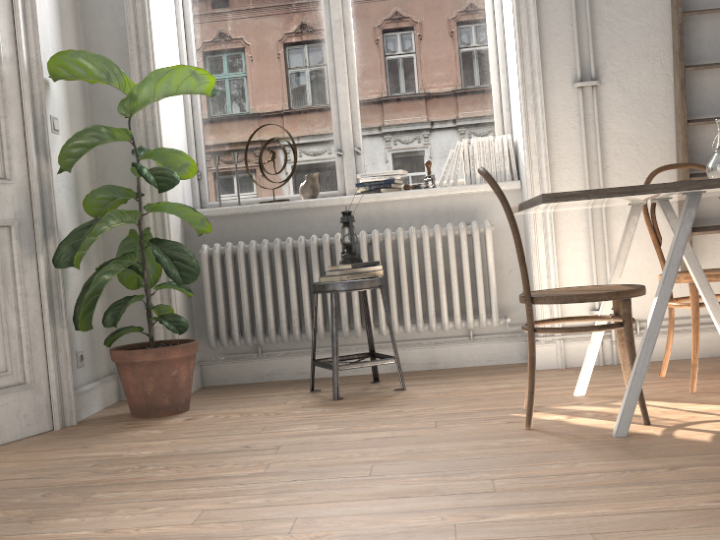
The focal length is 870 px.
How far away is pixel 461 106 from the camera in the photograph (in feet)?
15.6

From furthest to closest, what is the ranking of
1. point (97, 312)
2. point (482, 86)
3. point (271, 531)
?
point (482, 86), point (97, 312), point (271, 531)

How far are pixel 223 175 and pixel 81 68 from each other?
3.83 ft

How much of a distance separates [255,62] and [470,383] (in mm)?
2161

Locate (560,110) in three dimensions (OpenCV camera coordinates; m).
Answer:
(0.97, -0.77, 4.22)

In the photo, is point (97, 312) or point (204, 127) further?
point (204, 127)

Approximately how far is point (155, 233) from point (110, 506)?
214 cm

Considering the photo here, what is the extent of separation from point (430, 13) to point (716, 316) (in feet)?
8.07

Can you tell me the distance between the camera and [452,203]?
455 cm

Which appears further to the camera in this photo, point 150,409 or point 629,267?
point 629,267

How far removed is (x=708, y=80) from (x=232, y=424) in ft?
8.99

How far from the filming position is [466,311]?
4.39m

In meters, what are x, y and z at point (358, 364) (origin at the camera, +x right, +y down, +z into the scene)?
(-0.01, 0.43, 3.93)

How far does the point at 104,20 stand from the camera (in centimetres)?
439

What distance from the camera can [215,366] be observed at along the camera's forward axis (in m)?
4.66

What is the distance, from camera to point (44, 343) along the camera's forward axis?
12.2 feet

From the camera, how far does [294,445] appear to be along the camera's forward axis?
9.97ft

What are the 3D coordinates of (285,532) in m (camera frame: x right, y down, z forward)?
(-0.18, 0.63, 2.09)

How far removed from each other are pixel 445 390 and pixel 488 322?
640 millimetres

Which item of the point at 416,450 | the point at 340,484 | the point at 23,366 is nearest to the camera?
the point at 340,484

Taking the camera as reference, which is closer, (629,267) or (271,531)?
(271,531)

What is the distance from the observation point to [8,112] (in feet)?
11.9

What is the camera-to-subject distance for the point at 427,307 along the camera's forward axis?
458cm
